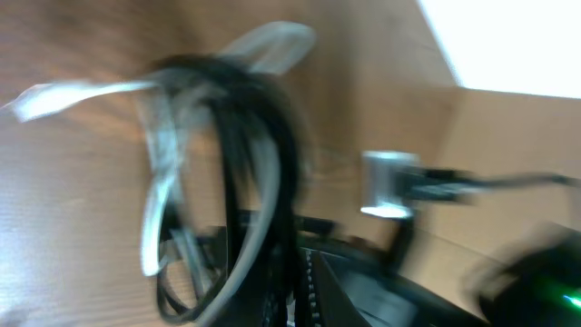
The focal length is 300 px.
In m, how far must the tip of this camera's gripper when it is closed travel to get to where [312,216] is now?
0.35

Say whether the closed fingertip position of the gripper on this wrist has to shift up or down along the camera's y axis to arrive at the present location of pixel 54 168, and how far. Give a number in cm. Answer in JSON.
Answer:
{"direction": "up", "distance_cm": 3.1}

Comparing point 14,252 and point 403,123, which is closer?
point 14,252

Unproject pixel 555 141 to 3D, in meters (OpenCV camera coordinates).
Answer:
(0.603, -0.052, 0.670)

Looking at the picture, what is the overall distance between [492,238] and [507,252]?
0.134 ft

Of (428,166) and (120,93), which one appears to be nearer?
(120,93)

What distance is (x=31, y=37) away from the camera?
17.3 cm

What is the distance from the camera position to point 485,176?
741mm

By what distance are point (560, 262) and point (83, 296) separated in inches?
12.44

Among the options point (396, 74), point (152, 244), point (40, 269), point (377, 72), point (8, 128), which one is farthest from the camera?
point (396, 74)

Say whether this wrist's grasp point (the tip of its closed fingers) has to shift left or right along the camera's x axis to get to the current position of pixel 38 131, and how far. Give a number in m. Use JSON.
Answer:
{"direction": "left", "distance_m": 0.161}

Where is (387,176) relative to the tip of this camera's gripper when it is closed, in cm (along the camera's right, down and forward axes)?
(5.8, -2.6, 8.2)

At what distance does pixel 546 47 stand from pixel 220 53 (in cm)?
61.4

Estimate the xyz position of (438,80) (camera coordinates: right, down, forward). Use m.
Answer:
(0.343, -0.196, 0.688)

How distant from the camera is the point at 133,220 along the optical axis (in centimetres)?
24.7

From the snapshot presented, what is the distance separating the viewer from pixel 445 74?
0.71 metres

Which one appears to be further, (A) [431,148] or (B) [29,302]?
(A) [431,148]

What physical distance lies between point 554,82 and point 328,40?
1.957 ft

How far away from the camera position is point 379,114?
1.696 feet

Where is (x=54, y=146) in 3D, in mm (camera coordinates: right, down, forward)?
(-158, -11, 194)

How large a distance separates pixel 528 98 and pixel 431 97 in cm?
25.8

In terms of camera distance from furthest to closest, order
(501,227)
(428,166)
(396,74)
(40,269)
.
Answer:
1. (428,166)
2. (501,227)
3. (396,74)
4. (40,269)

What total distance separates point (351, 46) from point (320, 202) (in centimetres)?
22.7

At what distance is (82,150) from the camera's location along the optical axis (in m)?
0.21

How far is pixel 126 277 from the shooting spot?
0.838 feet

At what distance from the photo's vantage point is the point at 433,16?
0.55 metres

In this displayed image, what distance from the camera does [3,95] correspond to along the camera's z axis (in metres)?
0.17
